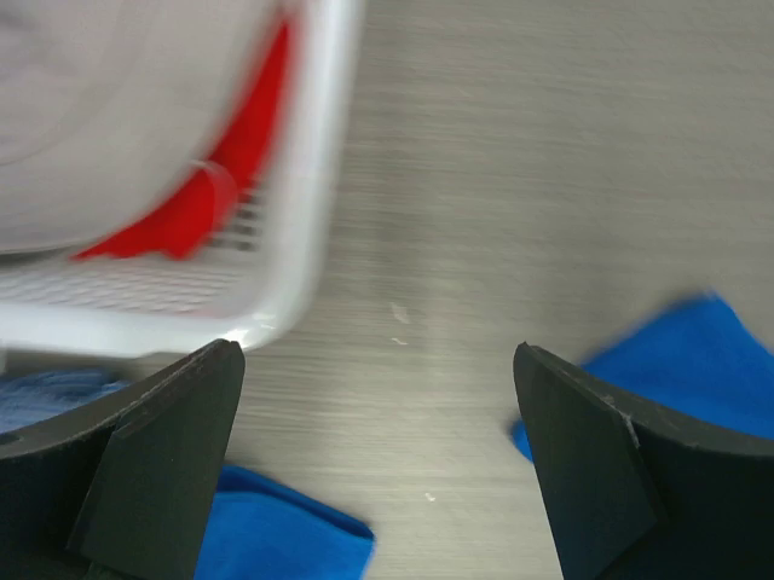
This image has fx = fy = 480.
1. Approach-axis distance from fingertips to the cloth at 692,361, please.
0.078 metres.
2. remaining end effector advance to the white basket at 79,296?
0.053 metres.
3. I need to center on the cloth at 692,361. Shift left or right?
The answer is right.
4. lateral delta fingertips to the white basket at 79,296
0.134 metres left or so.
